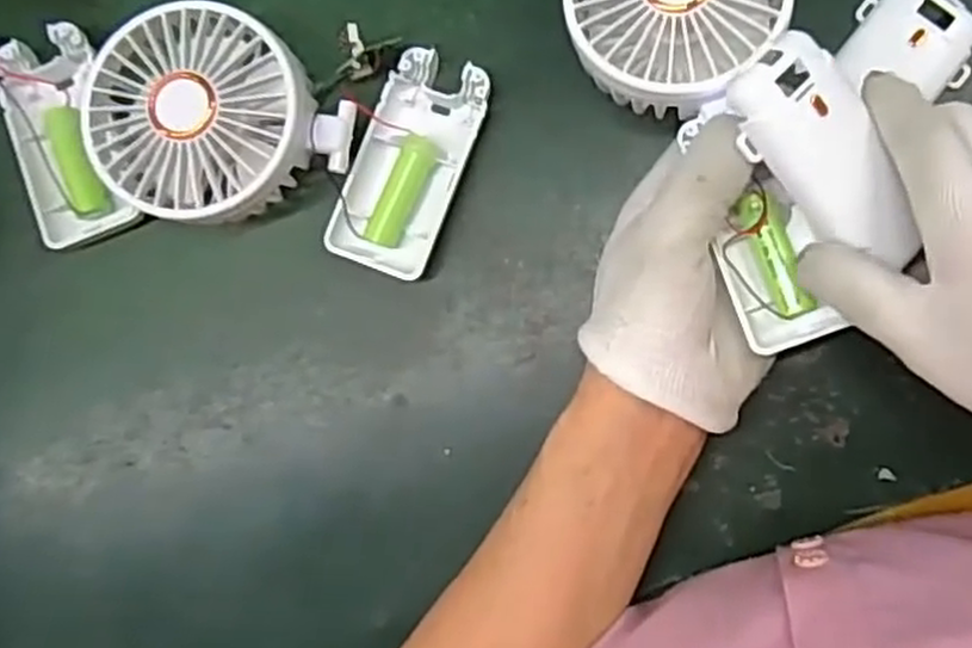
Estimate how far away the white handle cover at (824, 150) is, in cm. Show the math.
Opposite edges: (757, 61), (911, 263)
Physical size ≈ 9.2 cm
Size in the image = √((911 − 757)² + (263 − 61)²) = 254 px
Focal length ≈ 880 px
Depth = focal length × physical size / size in the image = 880 × 9.2 / 254 = 31.9 cm
